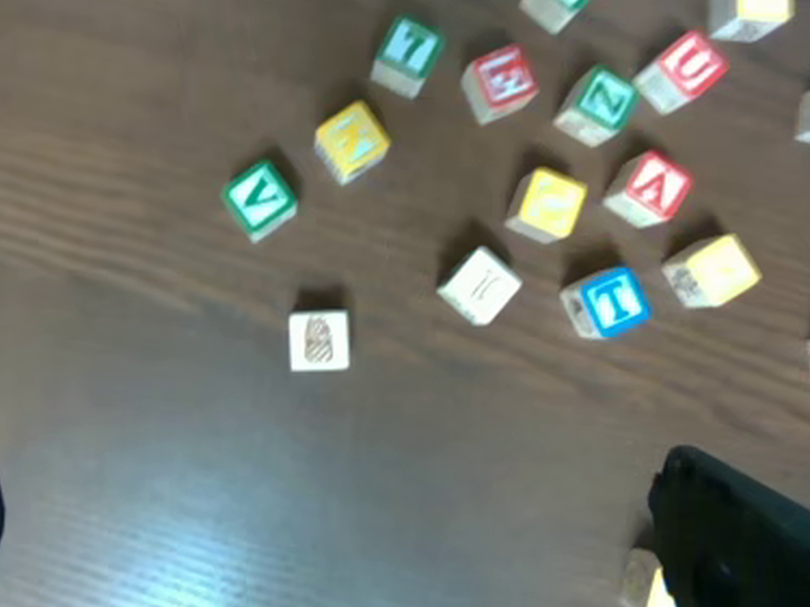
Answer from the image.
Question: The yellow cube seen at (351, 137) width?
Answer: Maybe 3.5 cm.

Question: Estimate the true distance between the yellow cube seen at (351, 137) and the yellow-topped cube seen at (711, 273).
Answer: I'd say 21.0 cm.

